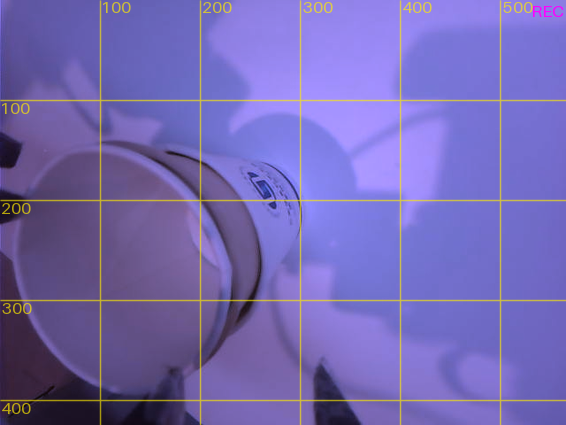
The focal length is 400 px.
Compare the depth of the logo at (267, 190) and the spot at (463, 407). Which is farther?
the spot at (463, 407)
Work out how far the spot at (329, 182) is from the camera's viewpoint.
20.6 centimetres
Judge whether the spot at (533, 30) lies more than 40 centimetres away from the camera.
no
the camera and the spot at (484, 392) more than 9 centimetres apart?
yes
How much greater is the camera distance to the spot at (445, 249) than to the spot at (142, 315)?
4.2 centimetres
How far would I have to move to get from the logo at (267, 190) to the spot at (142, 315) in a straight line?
6.6 centimetres
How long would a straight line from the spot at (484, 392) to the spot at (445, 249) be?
7.5 centimetres
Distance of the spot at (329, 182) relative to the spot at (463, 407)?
13.2 centimetres
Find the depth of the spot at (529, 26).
16.8 centimetres
